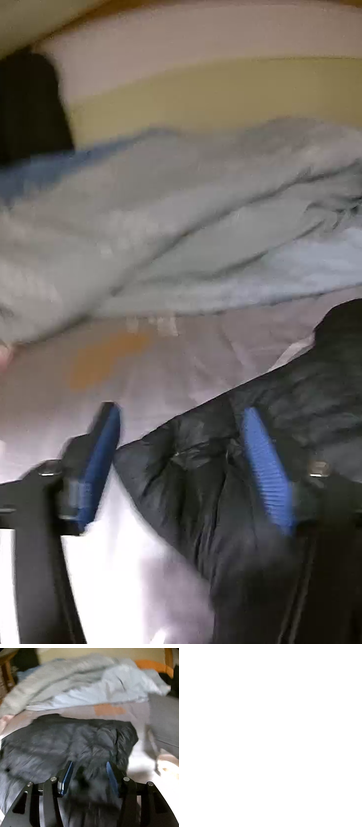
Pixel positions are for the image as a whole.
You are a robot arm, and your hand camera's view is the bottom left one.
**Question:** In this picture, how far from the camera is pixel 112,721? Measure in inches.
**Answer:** about 7.8 in

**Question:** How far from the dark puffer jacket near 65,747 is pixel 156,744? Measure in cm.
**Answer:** about 23.9 cm

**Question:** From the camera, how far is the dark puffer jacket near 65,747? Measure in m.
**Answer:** about 0.180 m

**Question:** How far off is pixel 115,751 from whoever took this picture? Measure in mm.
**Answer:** about 152 mm

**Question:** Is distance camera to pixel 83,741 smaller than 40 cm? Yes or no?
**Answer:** yes

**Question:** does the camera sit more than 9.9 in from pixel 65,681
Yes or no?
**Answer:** yes

